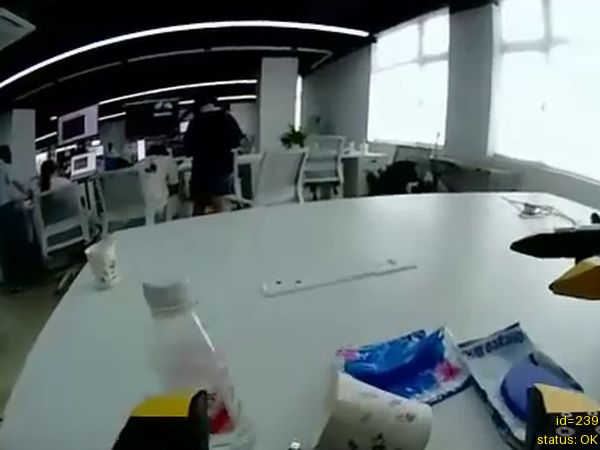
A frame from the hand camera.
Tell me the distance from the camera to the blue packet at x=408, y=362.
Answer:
28.6 centimeters.
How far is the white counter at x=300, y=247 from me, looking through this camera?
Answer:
69.4 centimeters.
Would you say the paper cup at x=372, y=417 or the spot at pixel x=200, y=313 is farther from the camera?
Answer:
The spot at pixel x=200, y=313.
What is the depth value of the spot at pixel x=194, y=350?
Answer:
16.6 centimeters.
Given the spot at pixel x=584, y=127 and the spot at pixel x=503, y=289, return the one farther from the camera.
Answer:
The spot at pixel x=584, y=127.
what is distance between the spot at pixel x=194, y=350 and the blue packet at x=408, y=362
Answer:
22.7 centimeters.
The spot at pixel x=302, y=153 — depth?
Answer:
225.5 centimeters.
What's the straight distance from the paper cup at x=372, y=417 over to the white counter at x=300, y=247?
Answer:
52.1 centimeters.
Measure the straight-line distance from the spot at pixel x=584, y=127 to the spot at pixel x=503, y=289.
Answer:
222.2 centimeters.
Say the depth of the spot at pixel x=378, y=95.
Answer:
419.1 centimeters.
